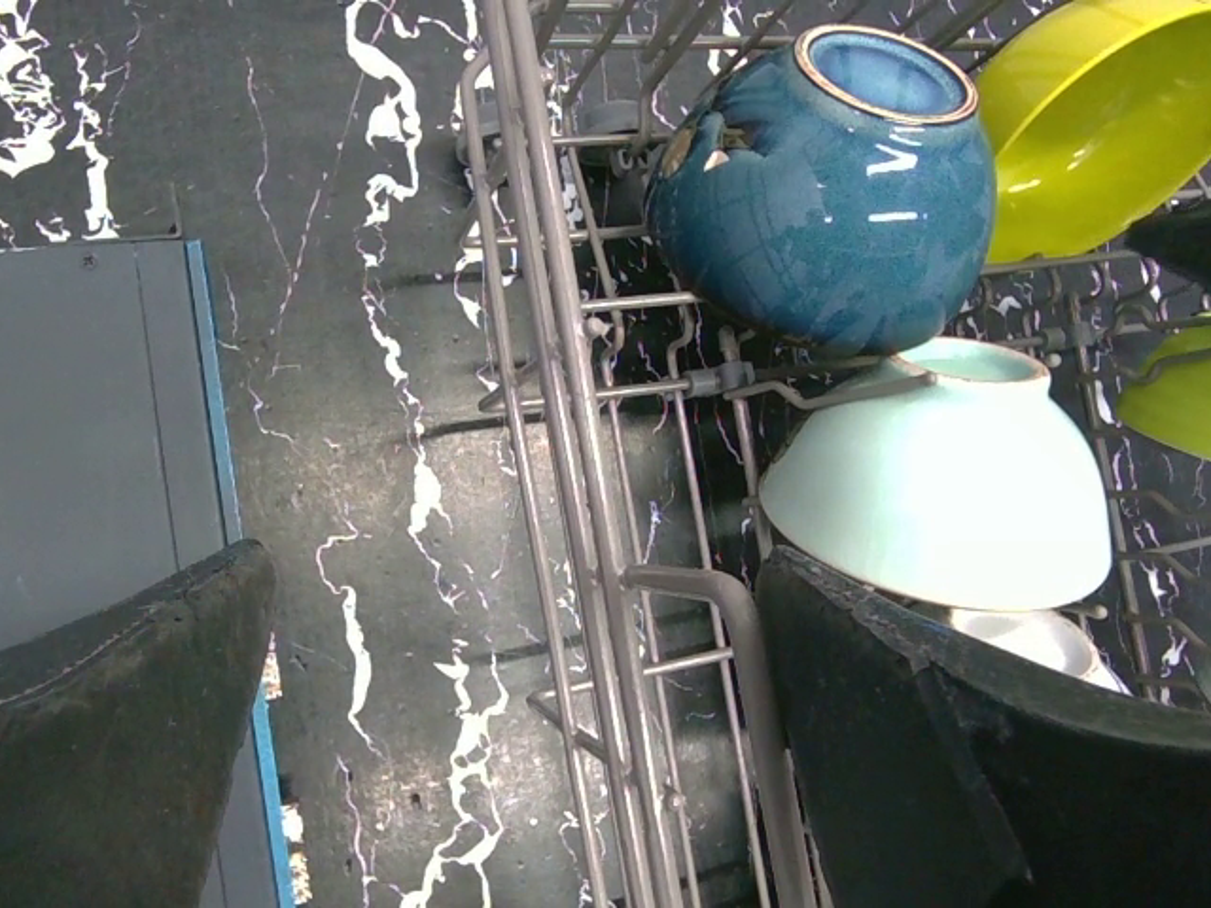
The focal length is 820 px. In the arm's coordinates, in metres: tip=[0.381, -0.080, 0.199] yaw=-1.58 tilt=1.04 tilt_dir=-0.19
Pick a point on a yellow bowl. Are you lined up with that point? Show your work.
Yellow bowl: pixel (1111, 89)
Where the gripper would land if lowered straight down: (384, 566)
Error right in the image ≈ 0.261 m
Error up in the image ≈ 0.184 m
Image right, in the arm's axes = (cos(yaw), sin(yaw)) = (cos(-1.58), sin(-1.58)) = (-0.009, -1.000)
Image up, in the arm's axes = (-sin(yaw), cos(yaw)) = (1.000, -0.009)
Move = error right · image right + error up · image up = 0.261 · (-0.009, -1.000) + 0.184 · (1.000, -0.009) = (0.182, -0.263) m
Target = tip + move = (0.381, -0.080) + (0.182, -0.263) = (0.563, -0.343) m
Distance to move = √(0.182² + (-0.263)²) = 0.320 m
Lined up (within 0.02 m)? 0.320 ≥ 0.02, so no
